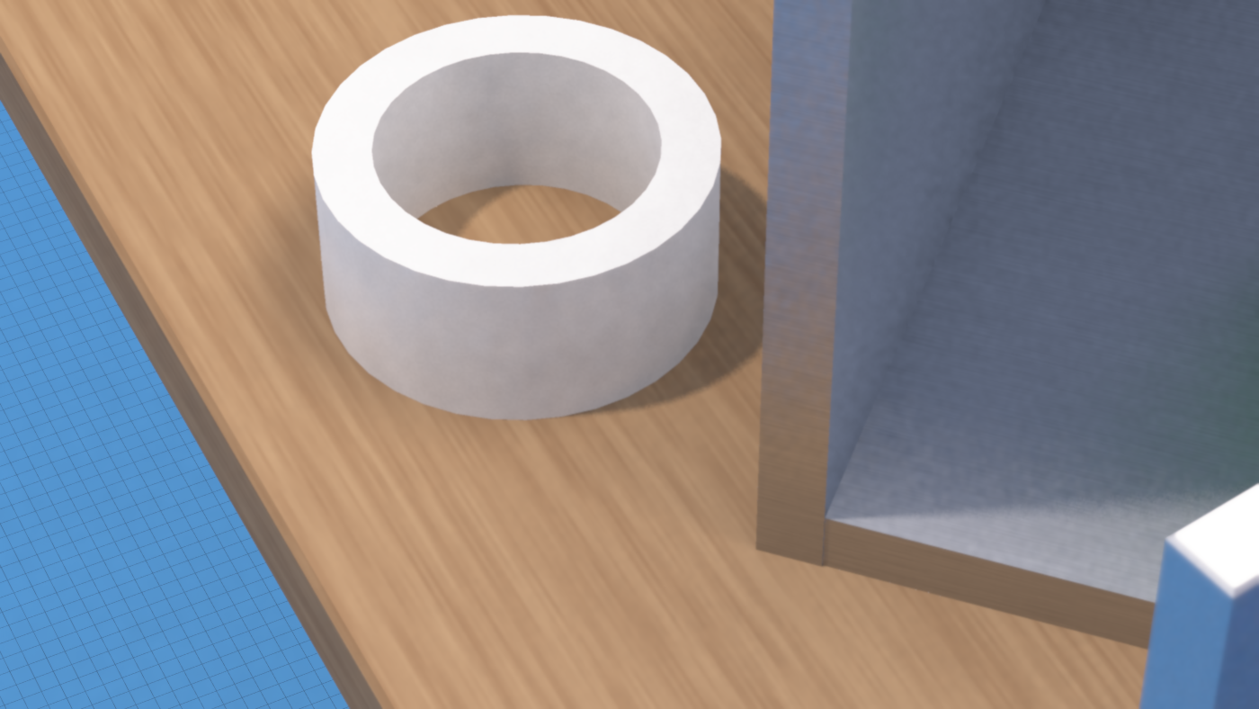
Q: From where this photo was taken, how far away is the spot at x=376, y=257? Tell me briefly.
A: The camera is 892 mm from the spot at x=376, y=257.
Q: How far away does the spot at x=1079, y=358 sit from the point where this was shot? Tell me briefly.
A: It's about 906 mm away.
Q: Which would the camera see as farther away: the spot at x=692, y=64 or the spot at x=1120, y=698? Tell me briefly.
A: The spot at x=692, y=64 is the farther one.
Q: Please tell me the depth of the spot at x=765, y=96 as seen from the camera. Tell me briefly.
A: 1006 mm or so.
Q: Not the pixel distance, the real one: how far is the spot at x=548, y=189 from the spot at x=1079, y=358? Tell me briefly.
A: Roughly 163 mm in a straight line.
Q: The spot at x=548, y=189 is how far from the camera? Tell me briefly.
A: Maybe 978 mm.
